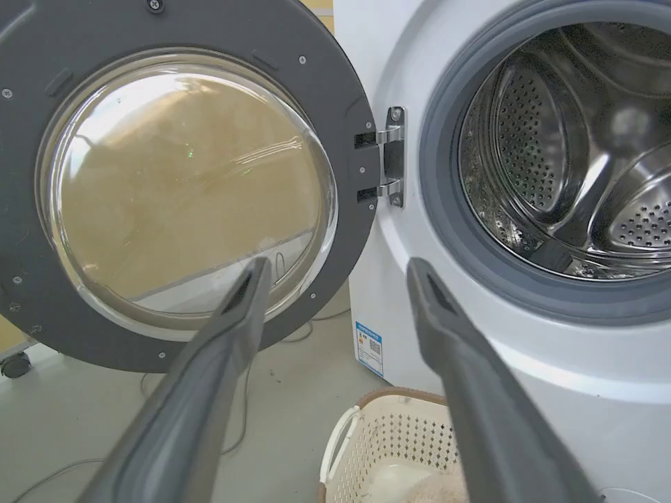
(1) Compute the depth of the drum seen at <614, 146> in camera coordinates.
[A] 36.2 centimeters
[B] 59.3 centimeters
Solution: B
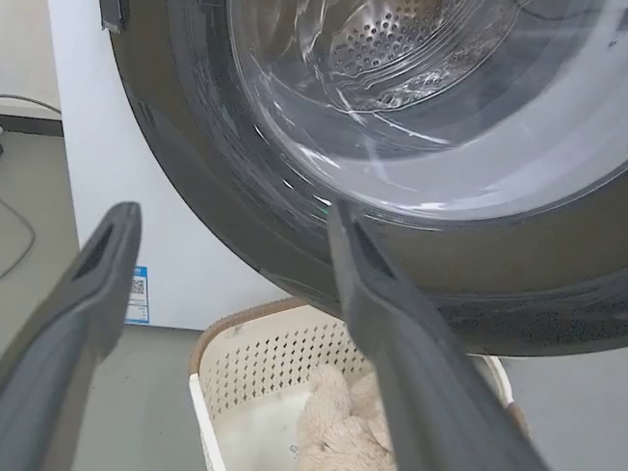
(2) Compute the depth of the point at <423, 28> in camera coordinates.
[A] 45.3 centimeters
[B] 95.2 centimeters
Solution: A
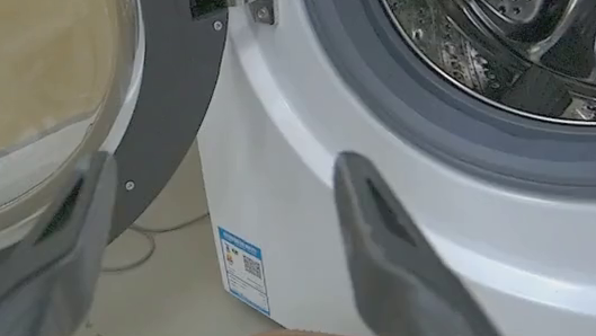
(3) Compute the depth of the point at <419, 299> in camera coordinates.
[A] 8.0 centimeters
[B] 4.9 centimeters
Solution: A
